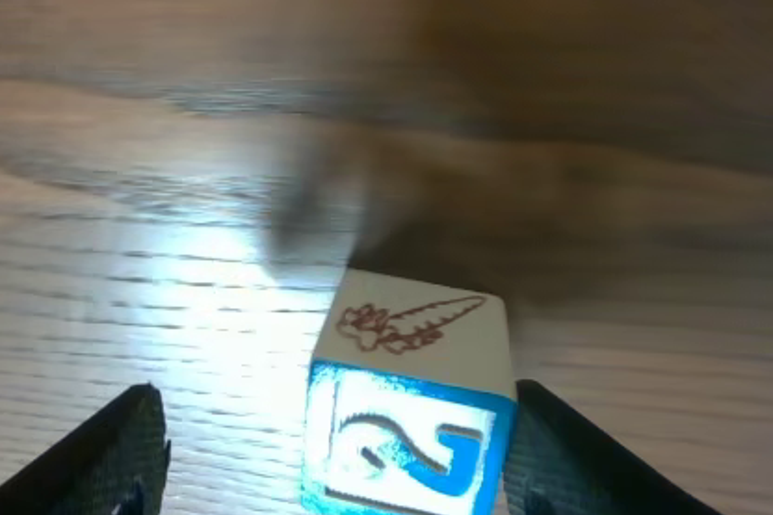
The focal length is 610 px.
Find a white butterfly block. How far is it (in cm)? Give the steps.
Position in the image: (411, 398)
Opposite edges: (309, 387), (511, 427)
Size in the image = √((511 − 309)² + (427 − 387)²) = 206 px
Real size ≈ 2.8 cm
Distance from the camera = focal length × real size ÷ size in the image = 610 × 2.8 ÷ 206 = 8.3 cm
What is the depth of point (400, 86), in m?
0.099
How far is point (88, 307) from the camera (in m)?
0.127
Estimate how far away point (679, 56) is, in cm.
8.9
